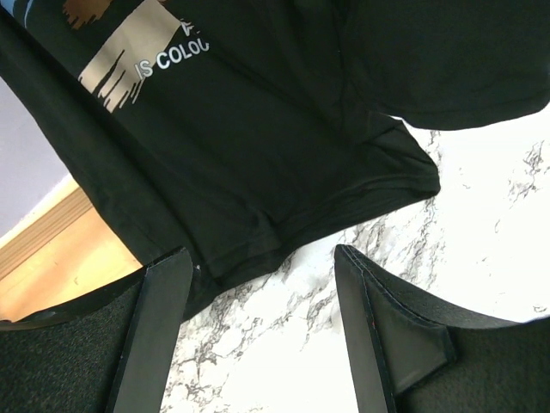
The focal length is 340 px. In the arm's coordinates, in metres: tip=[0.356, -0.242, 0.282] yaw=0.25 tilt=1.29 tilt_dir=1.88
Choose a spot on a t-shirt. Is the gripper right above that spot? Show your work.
T-shirt: pixel (220, 128)
Going straight down, the gripper lands at: (316, 316)
Offset right in the image ≈ -0.072 m
Offset up in the image ≈ 0.163 m
Image right, in the arm's axes = (cos(yaw), sin(yaw)) = (cos(0.25), sin(0.25)) = (0.969, 0.247)
Image up, in the arm's axes = (-sin(yaw), cos(yaw)) = (-0.247, 0.969)
Move = offset right * image right + offset up * image up = -0.072 * (0.969, 0.247) + 0.163 * (-0.247, 0.969) = (-0.110, 0.140) m
Target = tip + move = (0.356, -0.242) + (-0.110, 0.140) = (0.246, -0.102) m
Length of the move = sqrt((-0.110)^2 + 0.140^2) = 0.178 m
Lined up (within 0.02 m)? 0.178 >= 0.02, so no
